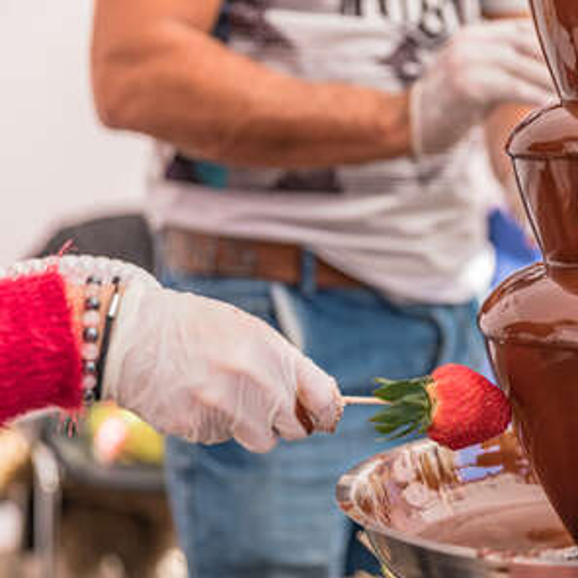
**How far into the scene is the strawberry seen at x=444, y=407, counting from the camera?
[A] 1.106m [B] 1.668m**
A

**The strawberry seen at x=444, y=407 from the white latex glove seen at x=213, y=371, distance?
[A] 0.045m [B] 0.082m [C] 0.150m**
C

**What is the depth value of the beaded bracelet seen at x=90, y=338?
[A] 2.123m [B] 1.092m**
B

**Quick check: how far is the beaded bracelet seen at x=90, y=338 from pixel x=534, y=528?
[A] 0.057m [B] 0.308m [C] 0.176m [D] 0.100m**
B

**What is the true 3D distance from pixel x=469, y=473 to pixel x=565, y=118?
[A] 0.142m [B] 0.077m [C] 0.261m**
C

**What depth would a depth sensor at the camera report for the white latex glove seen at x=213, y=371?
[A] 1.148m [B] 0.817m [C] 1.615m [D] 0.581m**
A

